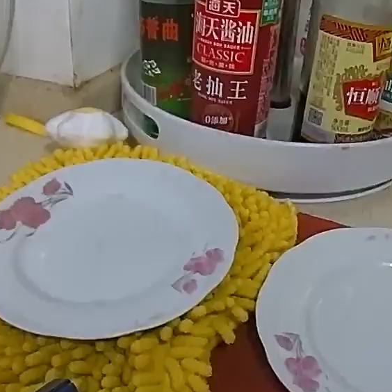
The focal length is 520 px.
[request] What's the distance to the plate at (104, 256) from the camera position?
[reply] Looks like 326 mm.
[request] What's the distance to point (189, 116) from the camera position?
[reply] Looks like 434 mm.
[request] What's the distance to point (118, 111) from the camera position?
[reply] Looks like 520 mm.
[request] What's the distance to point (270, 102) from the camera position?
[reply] Looks like 392 mm.
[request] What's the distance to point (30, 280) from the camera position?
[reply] Looks like 305 mm.
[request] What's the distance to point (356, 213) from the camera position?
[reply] Looks like 396 mm.
